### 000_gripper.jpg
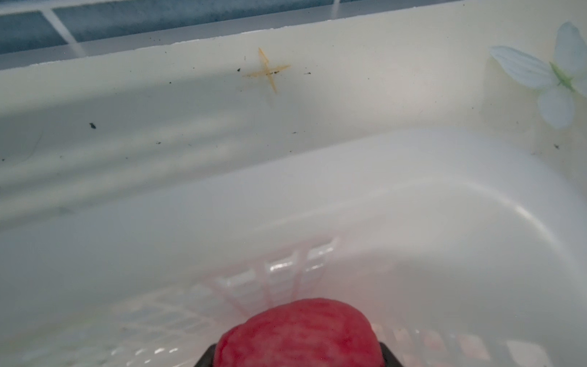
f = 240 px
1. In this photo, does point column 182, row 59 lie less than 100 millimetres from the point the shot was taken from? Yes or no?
No.
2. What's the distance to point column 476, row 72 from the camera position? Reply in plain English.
About 208 millimetres.
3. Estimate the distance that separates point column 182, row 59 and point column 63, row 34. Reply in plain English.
That's roughly 83 millimetres.
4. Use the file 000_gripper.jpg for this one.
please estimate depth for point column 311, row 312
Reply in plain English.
The depth is 77 millimetres.
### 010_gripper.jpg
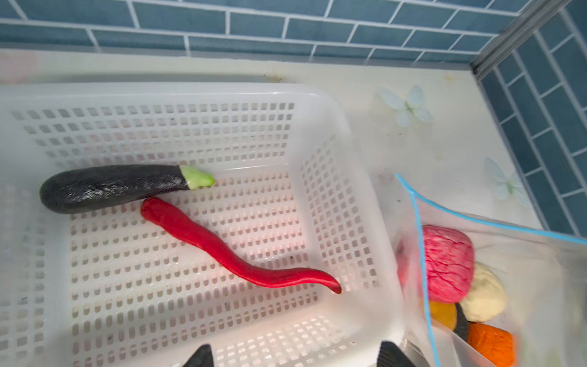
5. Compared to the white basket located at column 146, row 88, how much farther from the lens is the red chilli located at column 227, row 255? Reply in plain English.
Something like 39 millimetres.
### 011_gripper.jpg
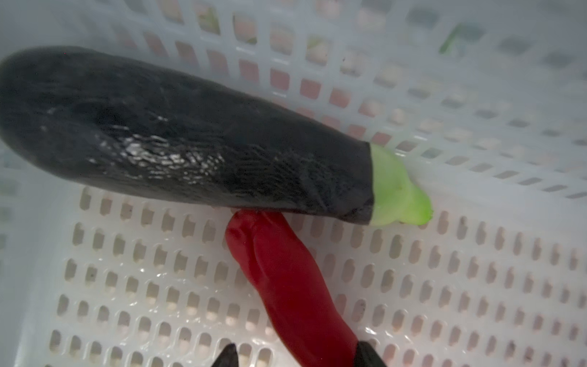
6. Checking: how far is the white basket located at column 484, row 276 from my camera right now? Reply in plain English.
Depth: 114 millimetres.
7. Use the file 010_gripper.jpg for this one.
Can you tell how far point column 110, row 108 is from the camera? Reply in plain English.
232 millimetres, roughly.
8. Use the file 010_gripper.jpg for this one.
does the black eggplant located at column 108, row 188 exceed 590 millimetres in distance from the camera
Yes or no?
No.
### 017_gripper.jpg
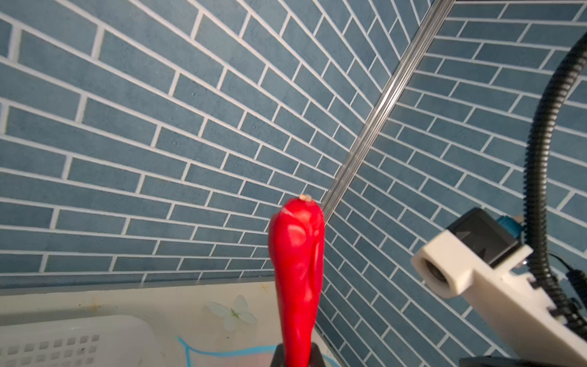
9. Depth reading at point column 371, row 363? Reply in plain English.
The depth is 566 millimetres.
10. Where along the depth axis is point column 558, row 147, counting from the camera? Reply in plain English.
451 millimetres.
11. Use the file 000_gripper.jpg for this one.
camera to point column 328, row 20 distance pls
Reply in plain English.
207 millimetres from the camera.
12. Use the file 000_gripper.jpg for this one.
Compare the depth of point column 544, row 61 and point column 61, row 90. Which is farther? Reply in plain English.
The more distant is point column 544, row 61.
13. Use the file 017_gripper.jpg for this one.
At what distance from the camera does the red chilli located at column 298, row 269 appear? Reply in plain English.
That's 64 millimetres.
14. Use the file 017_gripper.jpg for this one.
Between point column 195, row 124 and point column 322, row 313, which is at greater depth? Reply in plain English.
It's point column 322, row 313.
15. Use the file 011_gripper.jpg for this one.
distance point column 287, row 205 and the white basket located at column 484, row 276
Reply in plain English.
That's roughly 106 millimetres.
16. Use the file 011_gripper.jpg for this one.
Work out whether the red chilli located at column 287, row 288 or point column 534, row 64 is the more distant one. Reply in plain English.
The red chilli located at column 287, row 288, by depth.
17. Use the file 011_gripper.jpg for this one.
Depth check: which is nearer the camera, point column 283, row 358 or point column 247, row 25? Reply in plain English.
Point column 247, row 25 is the nearer one.
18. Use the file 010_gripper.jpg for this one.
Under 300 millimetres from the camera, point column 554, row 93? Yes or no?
No.
